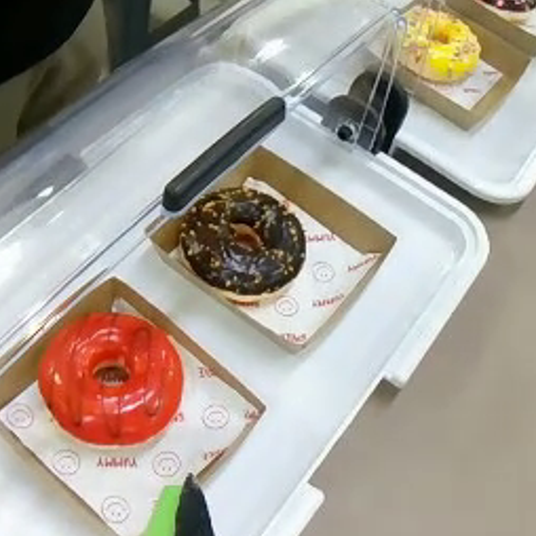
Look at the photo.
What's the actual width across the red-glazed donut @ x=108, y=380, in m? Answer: Around 0.095m across.
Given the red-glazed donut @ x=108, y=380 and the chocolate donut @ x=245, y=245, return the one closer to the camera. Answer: Should be the red-glazed donut.
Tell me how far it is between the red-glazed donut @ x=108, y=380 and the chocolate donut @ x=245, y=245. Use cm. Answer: Somewhere around 15.7cm.
